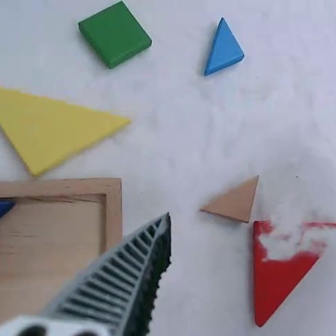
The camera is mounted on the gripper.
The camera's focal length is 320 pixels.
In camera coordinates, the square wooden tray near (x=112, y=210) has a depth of 0.189 m.
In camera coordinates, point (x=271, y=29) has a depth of 0.222 m.
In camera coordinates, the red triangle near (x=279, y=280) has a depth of 0.198 m.
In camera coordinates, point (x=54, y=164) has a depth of 0.188 m.
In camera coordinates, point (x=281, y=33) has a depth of 0.222 m.
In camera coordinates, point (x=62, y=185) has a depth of 0.186 m.
